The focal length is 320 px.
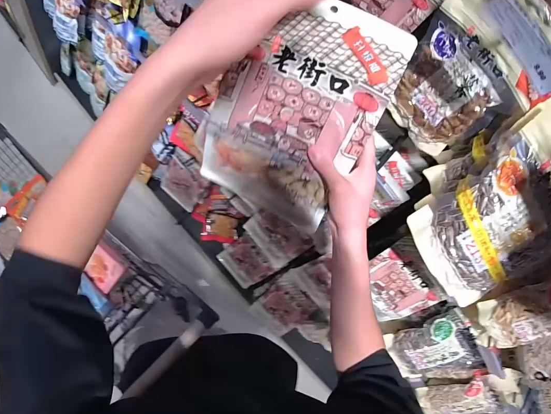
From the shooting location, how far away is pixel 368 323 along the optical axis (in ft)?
1.311

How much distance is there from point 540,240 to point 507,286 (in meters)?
0.169

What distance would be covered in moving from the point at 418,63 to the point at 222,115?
277 millimetres

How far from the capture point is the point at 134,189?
1.331m

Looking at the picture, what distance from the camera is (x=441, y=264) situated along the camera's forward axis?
385 mm

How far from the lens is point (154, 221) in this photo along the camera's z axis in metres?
1.367

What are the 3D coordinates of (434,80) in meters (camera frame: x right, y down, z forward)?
(0.218, -0.174, 0.373)

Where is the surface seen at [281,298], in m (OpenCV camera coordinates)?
(0.024, 0.312, 1.070)

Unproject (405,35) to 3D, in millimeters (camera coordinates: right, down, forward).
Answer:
(132, -172, 269)

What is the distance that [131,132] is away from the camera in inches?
8.04

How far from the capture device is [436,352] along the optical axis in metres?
0.575

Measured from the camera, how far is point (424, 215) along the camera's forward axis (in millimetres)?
400

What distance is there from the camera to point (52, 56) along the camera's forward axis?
1.262 meters

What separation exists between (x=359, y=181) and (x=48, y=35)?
1793 mm

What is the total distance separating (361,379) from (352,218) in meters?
0.220

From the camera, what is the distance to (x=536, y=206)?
298 mm

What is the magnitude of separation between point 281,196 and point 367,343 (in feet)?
0.760

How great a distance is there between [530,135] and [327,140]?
0.262 m
